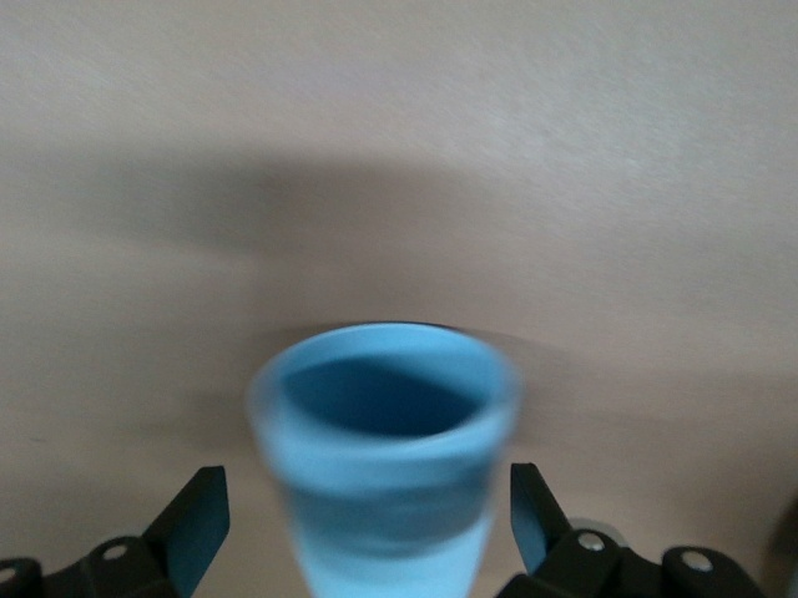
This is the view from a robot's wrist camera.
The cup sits two centimetres from the gripper's fingertips.
